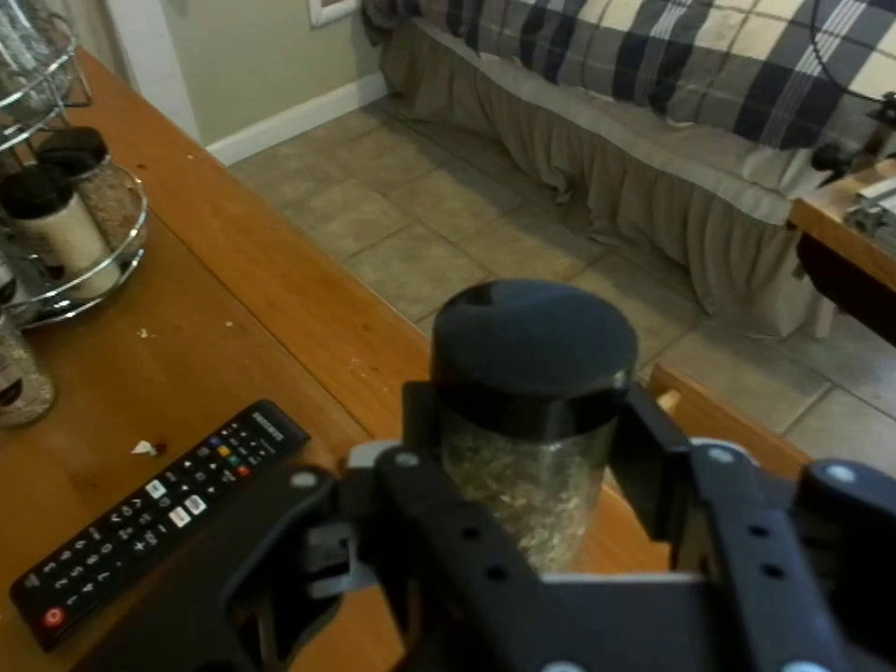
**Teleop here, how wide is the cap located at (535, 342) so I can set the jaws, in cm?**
That'd be about 4.1 cm.

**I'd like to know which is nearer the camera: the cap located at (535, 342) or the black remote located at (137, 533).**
Closer: the cap

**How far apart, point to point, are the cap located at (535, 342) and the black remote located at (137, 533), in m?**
About 0.289 m, straight-line.

